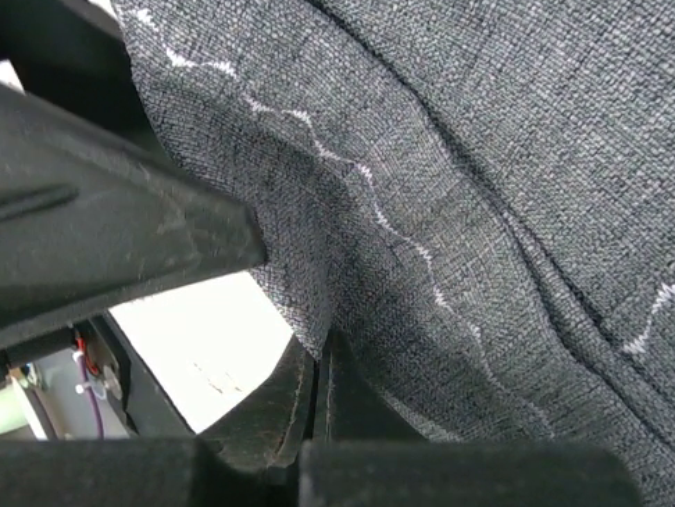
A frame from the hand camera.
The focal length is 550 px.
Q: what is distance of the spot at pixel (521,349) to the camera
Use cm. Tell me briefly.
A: The range from the camera to the spot at pixel (521,349) is 11.2 centimetres.
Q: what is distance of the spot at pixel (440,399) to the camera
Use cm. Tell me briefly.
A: The range from the camera to the spot at pixel (440,399) is 13.1 centimetres.
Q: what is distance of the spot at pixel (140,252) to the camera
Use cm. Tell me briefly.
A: The range from the camera to the spot at pixel (140,252) is 10.2 centimetres.
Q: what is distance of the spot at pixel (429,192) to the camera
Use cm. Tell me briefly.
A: The range from the camera to the spot at pixel (429,192) is 11.3 centimetres.
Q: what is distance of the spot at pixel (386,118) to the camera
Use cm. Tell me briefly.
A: The range from the camera to the spot at pixel (386,118) is 11.2 centimetres.
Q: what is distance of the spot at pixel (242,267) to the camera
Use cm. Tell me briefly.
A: The range from the camera to the spot at pixel (242,267) is 10.3 centimetres.
